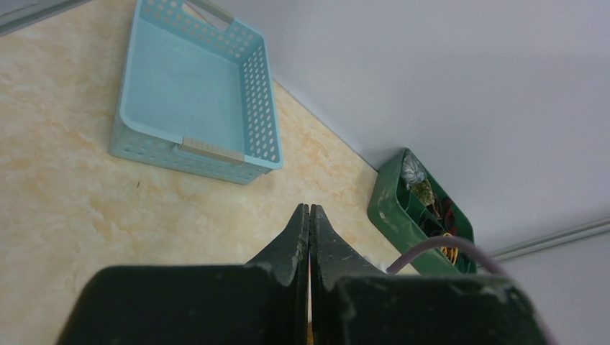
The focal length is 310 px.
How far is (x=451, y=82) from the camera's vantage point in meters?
0.639

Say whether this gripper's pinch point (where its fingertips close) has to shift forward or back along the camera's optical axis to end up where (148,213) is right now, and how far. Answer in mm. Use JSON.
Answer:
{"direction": "forward", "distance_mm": 216}

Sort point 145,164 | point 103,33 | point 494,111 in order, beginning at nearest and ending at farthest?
point 145,164
point 103,33
point 494,111

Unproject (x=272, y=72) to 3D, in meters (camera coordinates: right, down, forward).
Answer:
(-0.084, -0.228, 0.704)

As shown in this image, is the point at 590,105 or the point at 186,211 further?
the point at 590,105

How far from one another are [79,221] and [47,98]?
0.499 feet

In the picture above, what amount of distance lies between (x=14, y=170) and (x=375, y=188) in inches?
24.29

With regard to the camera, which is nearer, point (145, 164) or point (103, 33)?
point (145, 164)

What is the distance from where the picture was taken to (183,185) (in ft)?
1.358

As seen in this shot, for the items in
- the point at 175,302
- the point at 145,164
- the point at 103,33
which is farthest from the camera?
the point at 103,33

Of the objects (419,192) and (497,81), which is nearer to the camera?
(497,81)

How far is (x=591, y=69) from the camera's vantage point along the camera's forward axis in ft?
1.876

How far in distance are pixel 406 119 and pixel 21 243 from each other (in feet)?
2.238

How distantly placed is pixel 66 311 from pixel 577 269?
3.501 ft

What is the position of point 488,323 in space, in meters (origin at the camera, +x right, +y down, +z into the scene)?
(0.017, 0.015, 0.030)

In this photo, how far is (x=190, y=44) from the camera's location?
546mm

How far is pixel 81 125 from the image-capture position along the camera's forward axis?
1.183 ft

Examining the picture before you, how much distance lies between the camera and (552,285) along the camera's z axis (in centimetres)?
82.6

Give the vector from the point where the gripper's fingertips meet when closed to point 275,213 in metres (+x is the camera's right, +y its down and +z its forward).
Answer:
(-0.055, 0.047, 0.352)

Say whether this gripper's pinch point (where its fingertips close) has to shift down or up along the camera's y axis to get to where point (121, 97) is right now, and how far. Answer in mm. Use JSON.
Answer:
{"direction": "up", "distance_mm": 97}

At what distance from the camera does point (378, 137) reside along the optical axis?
2.529ft

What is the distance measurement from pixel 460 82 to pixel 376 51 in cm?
18.4

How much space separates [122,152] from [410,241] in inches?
21.57

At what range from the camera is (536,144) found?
698mm

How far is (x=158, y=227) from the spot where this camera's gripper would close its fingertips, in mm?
285

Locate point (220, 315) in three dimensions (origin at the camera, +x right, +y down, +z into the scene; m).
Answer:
(-0.009, 0.014, 0.030)

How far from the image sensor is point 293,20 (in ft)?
2.024
